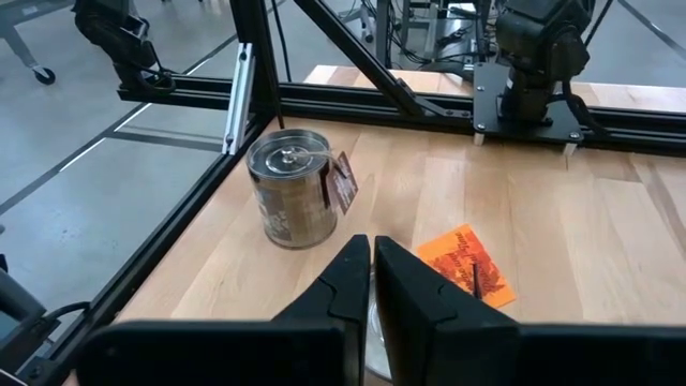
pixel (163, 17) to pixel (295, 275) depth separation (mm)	3464
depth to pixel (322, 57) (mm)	2722
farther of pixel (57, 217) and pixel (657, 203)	pixel (57, 217)
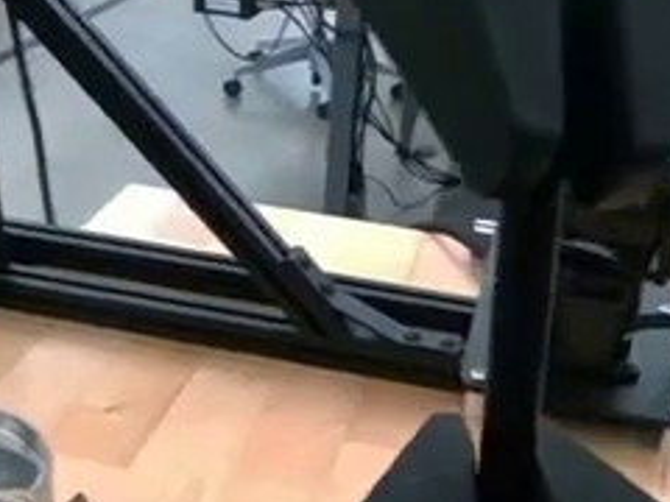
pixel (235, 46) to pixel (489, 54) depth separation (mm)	3574
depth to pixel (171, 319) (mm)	531
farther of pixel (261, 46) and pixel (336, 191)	pixel (261, 46)
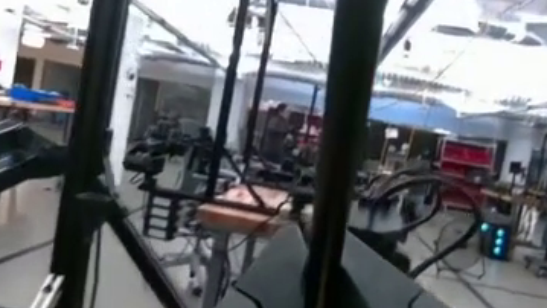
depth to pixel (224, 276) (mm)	1923
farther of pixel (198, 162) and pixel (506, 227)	pixel (506, 227)
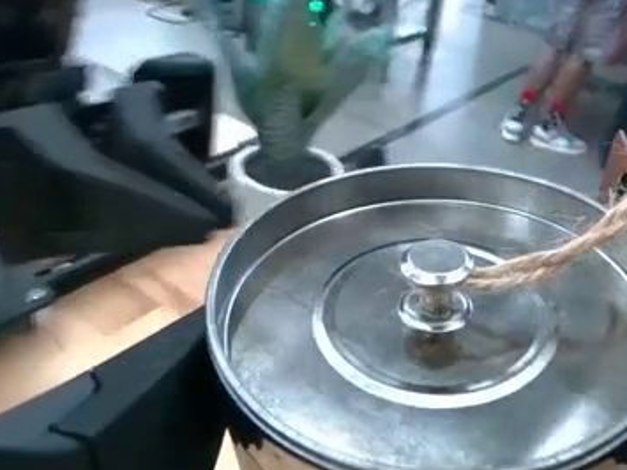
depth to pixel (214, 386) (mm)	92
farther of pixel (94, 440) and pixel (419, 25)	pixel (419, 25)
